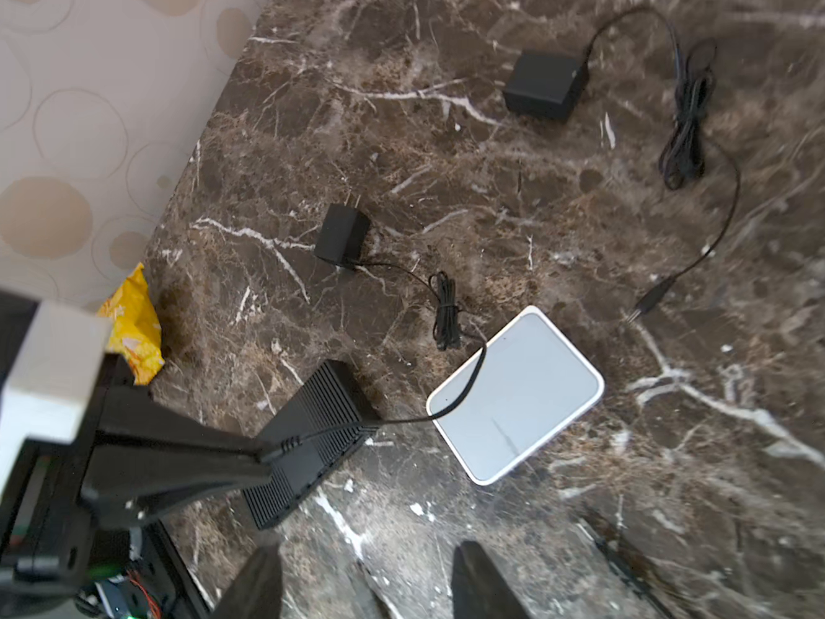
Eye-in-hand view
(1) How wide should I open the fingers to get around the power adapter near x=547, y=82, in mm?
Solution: It's about 52 mm across.
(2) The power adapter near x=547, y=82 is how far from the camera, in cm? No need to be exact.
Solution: Its depth is about 30 cm.
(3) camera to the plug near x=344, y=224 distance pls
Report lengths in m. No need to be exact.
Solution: It's roughly 0.38 m from the lens.
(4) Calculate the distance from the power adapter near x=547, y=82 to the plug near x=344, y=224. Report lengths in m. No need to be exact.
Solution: Straight line: 0.19 m.
